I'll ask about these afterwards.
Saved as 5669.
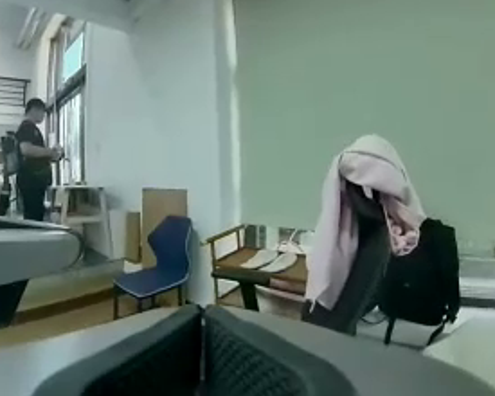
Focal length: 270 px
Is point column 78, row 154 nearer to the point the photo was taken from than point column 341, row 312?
no
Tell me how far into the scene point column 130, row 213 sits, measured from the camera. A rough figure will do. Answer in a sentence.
From the lens, point column 130, row 213 is about 8 feet away.
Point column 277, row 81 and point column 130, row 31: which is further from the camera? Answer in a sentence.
Of point column 277, row 81 and point column 130, row 31, the camera is farther from point column 130, row 31.
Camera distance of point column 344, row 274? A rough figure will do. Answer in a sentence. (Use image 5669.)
From where the picture was taken, point column 344, row 274 is about 2 feet away.
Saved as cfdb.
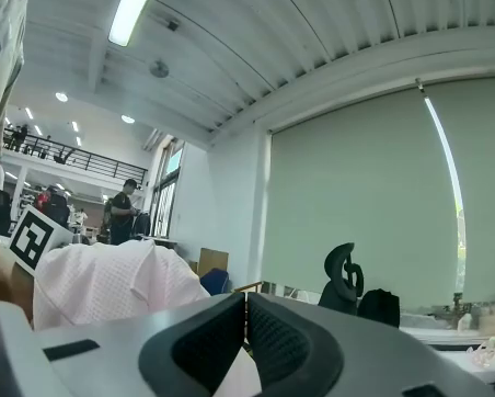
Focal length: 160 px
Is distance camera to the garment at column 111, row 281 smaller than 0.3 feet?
no
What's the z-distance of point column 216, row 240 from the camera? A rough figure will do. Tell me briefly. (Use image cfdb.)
The depth of point column 216, row 240 is 7 feet.
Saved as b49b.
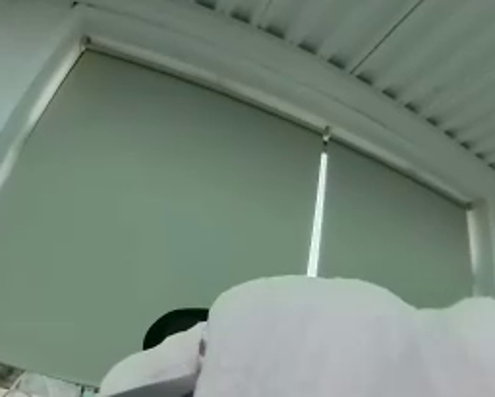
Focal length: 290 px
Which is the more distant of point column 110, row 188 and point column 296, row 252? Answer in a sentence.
Ranking point column 110, row 188 and point column 296, row 252 by depth, the farther comes out as point column 296, row 252.
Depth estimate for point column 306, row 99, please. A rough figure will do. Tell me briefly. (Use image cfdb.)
The depth of point column 306, row 99 is 5 feet.
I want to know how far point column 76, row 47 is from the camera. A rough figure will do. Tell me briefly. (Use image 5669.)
The depth at point column 76, row 47 is 14 feet.
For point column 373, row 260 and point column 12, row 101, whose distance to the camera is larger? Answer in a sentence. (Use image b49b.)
In terms of distance to the camera, between point column 373, row 260 and point column 12, row 101 the larger belongs to point column 373, row 260.
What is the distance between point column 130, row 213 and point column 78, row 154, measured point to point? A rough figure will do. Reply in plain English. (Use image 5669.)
Straight-line distance, point column 130, row 213 to point column 78, row 154: 8 feet.
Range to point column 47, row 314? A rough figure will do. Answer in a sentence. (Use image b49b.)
The range from the camera to point column 47, row 314 is 4 feet.
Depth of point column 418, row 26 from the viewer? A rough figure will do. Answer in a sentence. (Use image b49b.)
Seen from the camera, point column 418, row 26 lies at a depth of 5 feet.
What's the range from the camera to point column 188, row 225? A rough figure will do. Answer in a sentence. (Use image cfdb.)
The distance from the camera to point column 188, row 225 is 9 feet.
